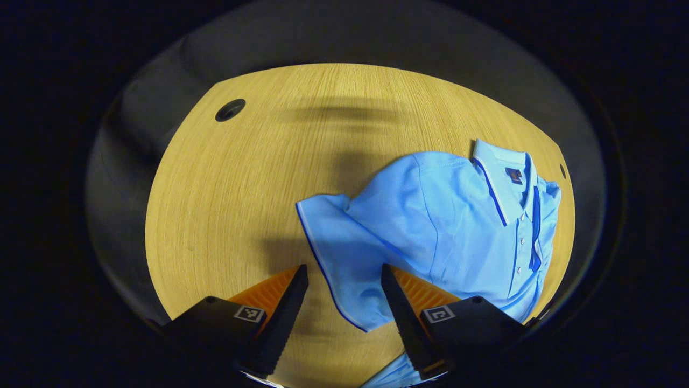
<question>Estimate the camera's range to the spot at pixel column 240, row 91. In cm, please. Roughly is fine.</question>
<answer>Roughly 20 centimetres from the viewpoint.</answer>
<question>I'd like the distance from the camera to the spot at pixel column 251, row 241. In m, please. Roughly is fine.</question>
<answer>The depth is 0.15 metres.</answer>
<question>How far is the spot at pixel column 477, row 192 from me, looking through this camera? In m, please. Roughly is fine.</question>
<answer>I'd say 0.15 metres.</answer>
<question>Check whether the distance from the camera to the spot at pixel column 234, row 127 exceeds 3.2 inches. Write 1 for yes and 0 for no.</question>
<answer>1</answer>
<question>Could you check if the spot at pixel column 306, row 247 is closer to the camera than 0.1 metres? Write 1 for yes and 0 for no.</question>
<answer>0</answer>
